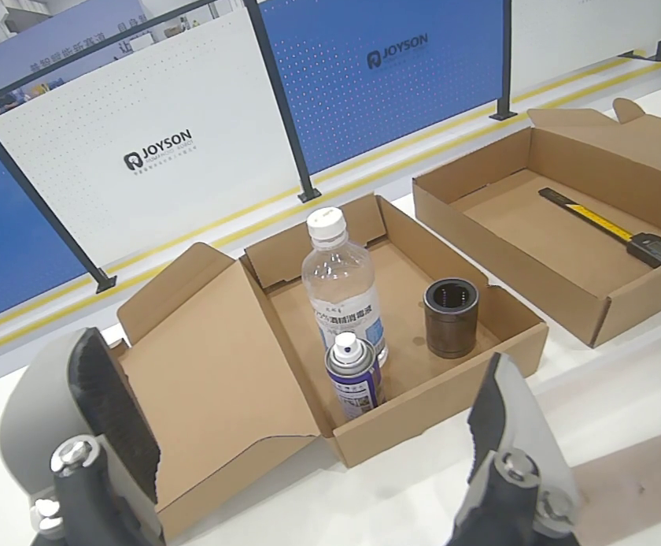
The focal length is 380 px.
depth excess of the spot at (234, 54) over the dark bushing seen at (452, 313) (m):
1.750
camera range to the small blue spray can seen at (354, 375) (m):
0.298
measured depth of the spot at (197, 332) (m):
0.453
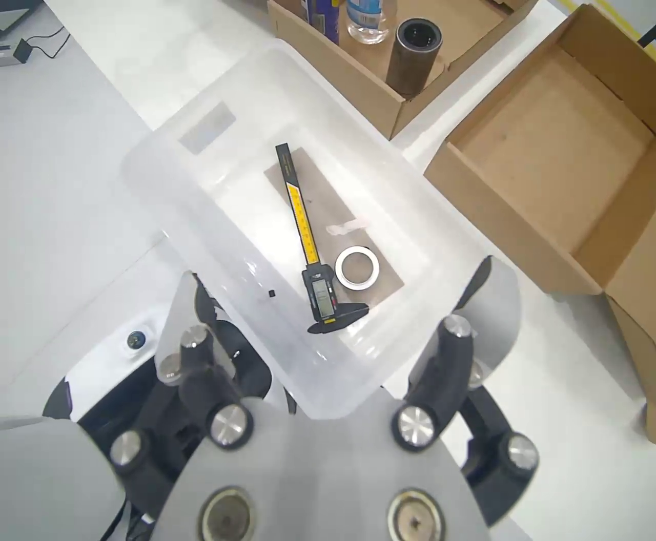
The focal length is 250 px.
depth excess of the spot at (446, 36) over the spot at (544, 271) (m):
0.065
camera range to the spot at (137, 377) (m):
0.629
measured depth of the spot at (325, 356) (m):
0.283
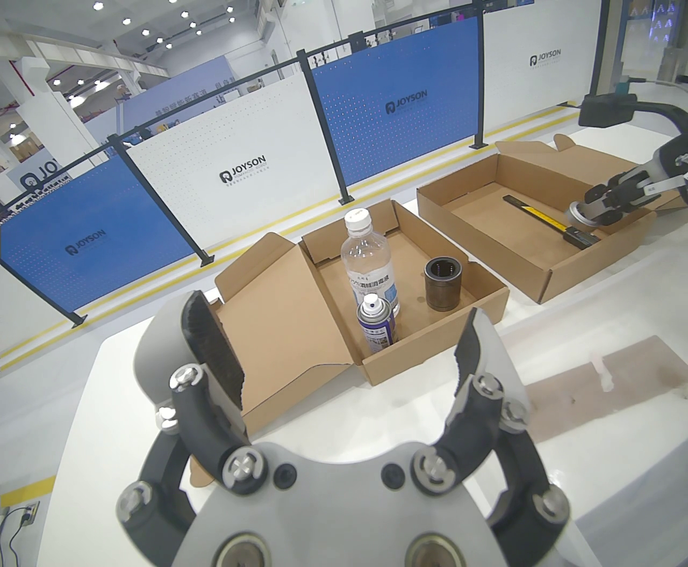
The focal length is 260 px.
camera range to the dark cylindrical bearing seen at (443, 282) (m):
0.351
measured depth of the small spray can seen at (377, 325) (m):
0.306
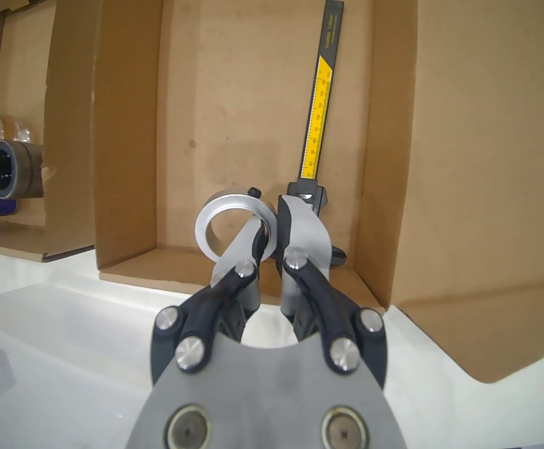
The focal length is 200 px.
camera range to the spot at (325, 111) (m):
0.173
measured depth of the spot at (479, 174) (m):
0.121
